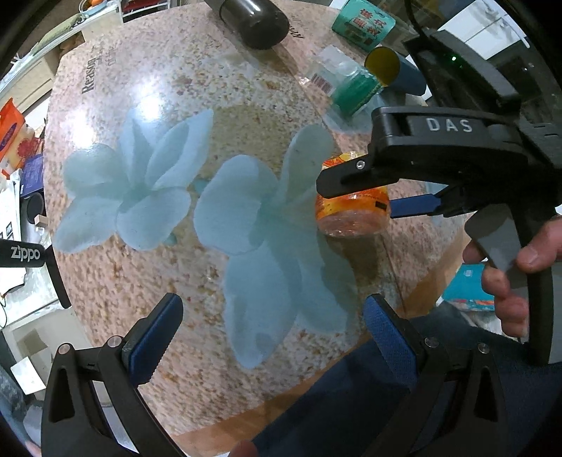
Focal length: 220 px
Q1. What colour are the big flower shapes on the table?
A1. The big flower shapes are pale blue.

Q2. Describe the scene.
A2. A black gripper is holding an orange container over a speckled tabletop decorated with large flower shapes. Several bottles and other cylindrical items are gathered at the far side of the table. A person's hand is visible on the right, and there is clutter along the left side.

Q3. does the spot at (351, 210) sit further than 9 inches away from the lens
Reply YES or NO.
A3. NO

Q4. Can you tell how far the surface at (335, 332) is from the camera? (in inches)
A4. 7.8

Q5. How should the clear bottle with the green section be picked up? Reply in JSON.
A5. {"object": "clear bottle with green section", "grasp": "close the jaws across its sides, around the middle", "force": "gentle, so the bottle isn't crushed", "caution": "avoid bumping the items next to it"}

